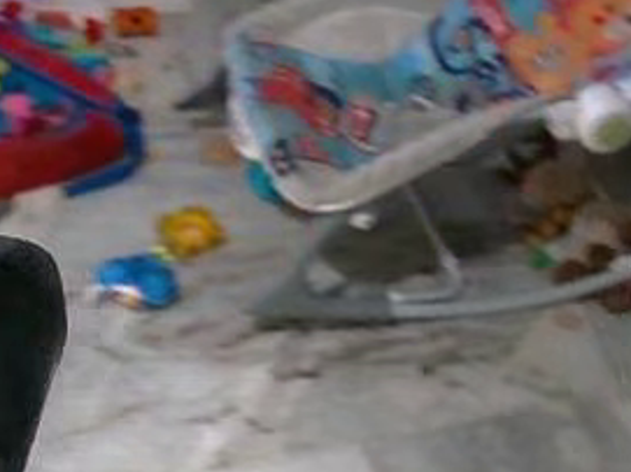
Find out if the baby bouncer @ 494,47 is farther than 300cm from the camera
Write 1 for yes and 0 for no. -> 0
camera distance: the spot at pixel 43,282 less than the spot at pixel 254,322? Write 1 for yes and 0 for no. -> 1
Please estimate how far the spot at pixel 43,282 lies from the baby bouncer @ 494,47. A rough figure will do. -> roughly 120cm
Is the spot at pixel 357,3 set back farther from the camera than the spot at pixel 175,387? Write 1 for yes and 0 for no. -> 1
Distance of the spot at pixel 529,373 relative to the spot at pixel 175,387? A rough figure will do. -> roughly 41cm
Checking: how far is the spot at pixel 590,438 from my camera right now? A rough figure will do. -> roughly 106cm
